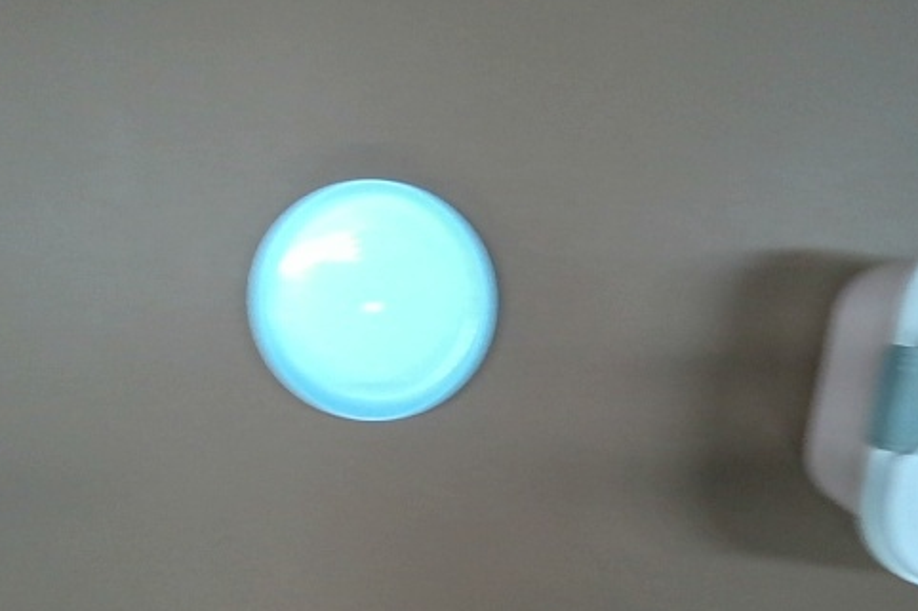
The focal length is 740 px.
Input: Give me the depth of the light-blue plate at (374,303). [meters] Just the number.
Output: 0.583
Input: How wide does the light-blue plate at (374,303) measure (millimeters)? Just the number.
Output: 193
